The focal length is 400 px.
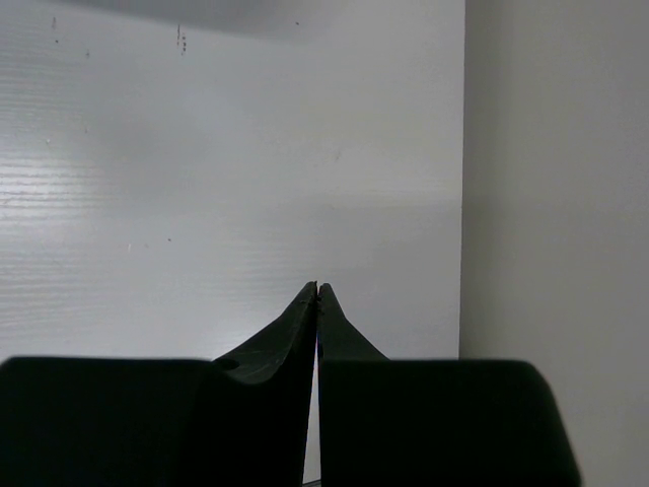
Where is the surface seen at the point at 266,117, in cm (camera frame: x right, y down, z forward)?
(-4.8, -8.8, 28.5)

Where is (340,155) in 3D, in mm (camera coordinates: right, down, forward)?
(5, -66, 308)

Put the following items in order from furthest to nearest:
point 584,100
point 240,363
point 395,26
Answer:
point 395,26 → point 584,100 → point 240,363

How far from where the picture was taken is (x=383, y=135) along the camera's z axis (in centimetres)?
32.0

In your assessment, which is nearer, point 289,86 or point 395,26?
point 289,86

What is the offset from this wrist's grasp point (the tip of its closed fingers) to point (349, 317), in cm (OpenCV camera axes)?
(1.9, 4.3, 17.4)

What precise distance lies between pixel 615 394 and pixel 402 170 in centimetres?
21.7

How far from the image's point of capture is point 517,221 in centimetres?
33.0

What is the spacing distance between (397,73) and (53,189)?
0.258 metres

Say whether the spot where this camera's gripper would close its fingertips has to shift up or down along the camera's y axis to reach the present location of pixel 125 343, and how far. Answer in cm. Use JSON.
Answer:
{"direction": "down", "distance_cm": 4.9}

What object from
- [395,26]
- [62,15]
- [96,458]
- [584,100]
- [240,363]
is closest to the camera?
[96,458]

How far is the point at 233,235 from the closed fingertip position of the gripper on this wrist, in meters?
0.151

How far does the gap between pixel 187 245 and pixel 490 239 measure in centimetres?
25.5

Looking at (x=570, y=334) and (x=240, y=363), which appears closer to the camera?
(x=240, y=363)

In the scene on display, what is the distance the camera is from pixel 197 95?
267 millimetres

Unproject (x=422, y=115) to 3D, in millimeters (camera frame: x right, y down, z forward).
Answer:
(74, -105, 332)

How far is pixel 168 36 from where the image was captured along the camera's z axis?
0.258 meters

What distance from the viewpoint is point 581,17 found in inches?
10.58

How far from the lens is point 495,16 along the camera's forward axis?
335mm

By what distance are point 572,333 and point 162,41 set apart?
34.9 centimetres

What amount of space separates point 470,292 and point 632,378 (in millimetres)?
142

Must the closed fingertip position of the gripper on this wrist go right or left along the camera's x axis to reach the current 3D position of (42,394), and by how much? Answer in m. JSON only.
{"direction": "left", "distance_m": 0.018}

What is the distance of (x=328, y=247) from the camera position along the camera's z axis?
311mm

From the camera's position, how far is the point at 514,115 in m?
0.325

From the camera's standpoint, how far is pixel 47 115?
237 millimetres

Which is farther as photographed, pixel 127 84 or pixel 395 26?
pixel 395 26

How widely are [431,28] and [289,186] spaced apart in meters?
0.180
